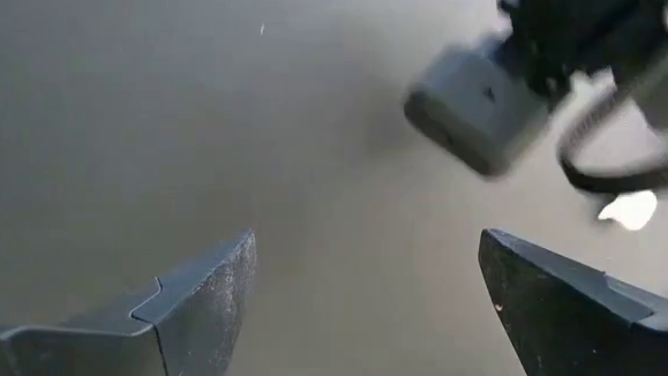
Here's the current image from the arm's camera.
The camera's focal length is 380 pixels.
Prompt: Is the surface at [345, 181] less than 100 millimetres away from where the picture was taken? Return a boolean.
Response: False

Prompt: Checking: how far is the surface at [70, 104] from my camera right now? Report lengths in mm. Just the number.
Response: 204

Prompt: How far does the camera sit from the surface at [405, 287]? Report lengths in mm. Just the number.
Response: 274

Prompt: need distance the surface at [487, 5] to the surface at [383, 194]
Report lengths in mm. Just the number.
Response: 192

